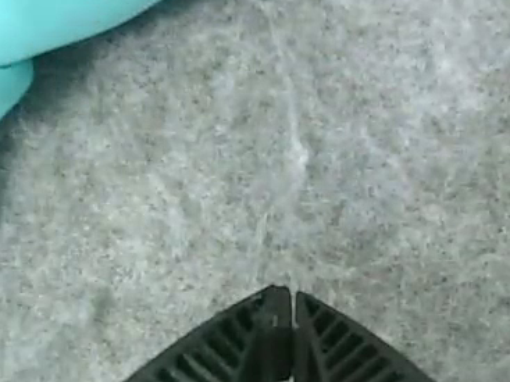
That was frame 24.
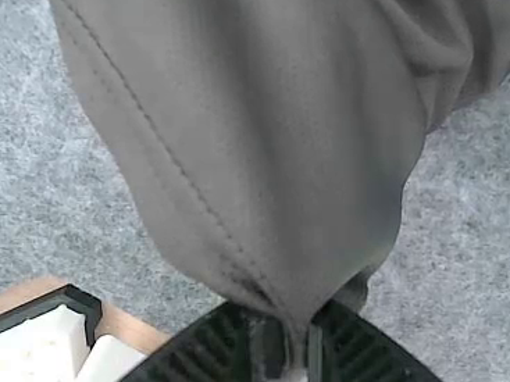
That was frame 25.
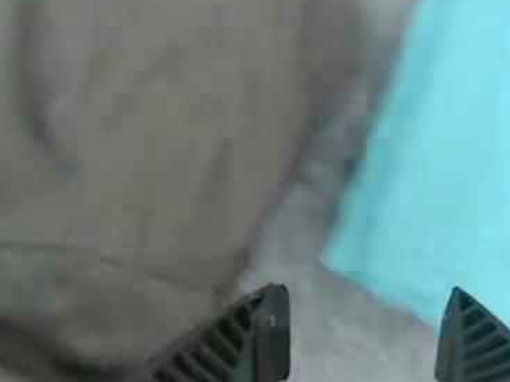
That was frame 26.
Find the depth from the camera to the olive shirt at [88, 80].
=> The camera is separated from the olive shirt at [88, 80] by 21.2 cm.
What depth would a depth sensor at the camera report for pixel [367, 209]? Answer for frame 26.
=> Pixel [367, 209] lies at roughly 21.0 cm from the camera.
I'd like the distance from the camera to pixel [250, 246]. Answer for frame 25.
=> Relative to the camera, pixel [250, 246] sits at a depth of 12.8 cm.
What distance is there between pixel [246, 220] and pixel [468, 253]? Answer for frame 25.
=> Taking depth into account, pixel [246, 220] and pixel [468, 253] are 12.0 cm apart.
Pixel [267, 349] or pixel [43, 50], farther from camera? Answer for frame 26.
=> Of pixel [267, 349] and pixel [43, 50], the one with the larger depth is pixel [43, 50].
